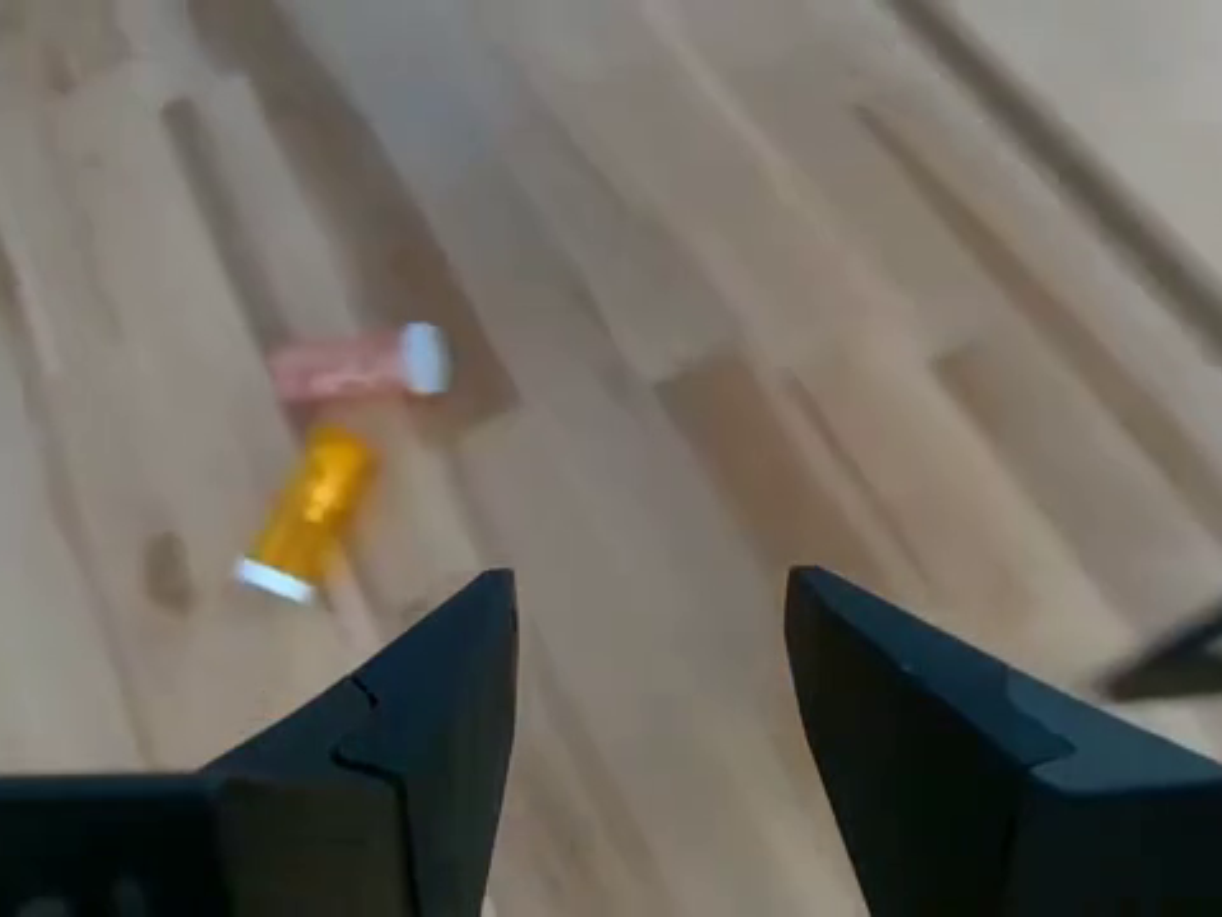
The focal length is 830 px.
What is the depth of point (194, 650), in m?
0.300
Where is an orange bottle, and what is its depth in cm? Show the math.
Position in the image: (283, 564)
Edges: (270, 590), (354, 438)
Apparent size = sqrt((354 - 270)^2 + (590 - 438)^2) = 174 px
Physical size ≈ 6.2 cm
Distance = focal length * physical size / apparent size = 830 * 6.2 / 174 = 29.6 cm
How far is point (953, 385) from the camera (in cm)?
29.8
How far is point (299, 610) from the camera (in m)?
0.300
